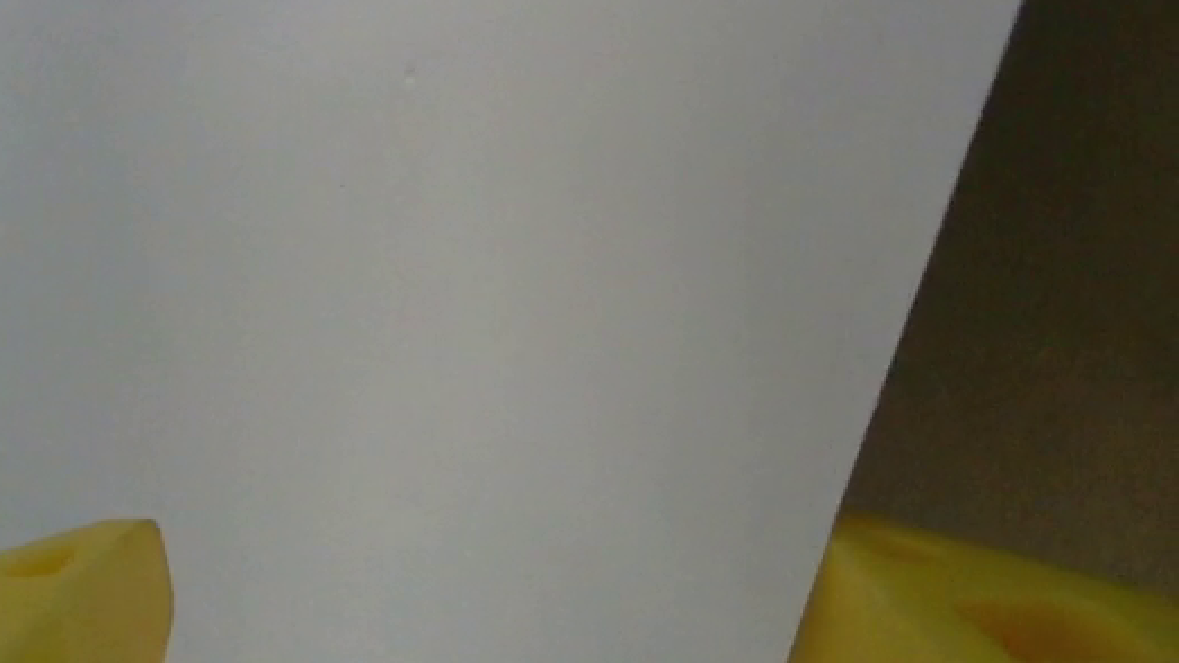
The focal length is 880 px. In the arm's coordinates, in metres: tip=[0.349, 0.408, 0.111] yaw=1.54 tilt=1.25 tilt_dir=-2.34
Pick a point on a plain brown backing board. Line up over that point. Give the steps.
Plain brown backing board: pixel (1026, 422)
Going straight down, the gripper lands at: (1014, 513)
Offset right in the image: about 0.004 m
Offset up in the image: about 0.013 m
Image right, in the arm's axes = (cos(yaw), sin(yaw)) = (cos(1.54), sin(1.54)) = (0.031, 1.000)
Image up, in the arm's axes = (-sin(yaw), cos(yaw)) = (-1.000, 0.031)
Move = offset right * image right + offset up * image up = 0.004 * (0.031, 1.000) + 0.013 * (-1.000, 0.031) = (-0.013, 0.004) m
Target = tip + move = (0.349, 0.408) + (-0.013, 0.004) = (0.336, 0.412) m
Distance to move = sqrt((-0.013)^2 + 0.004^2) = 0.014 m
Lined up before the move (within 0.02 m)? 0.014 < 0.02, so yes
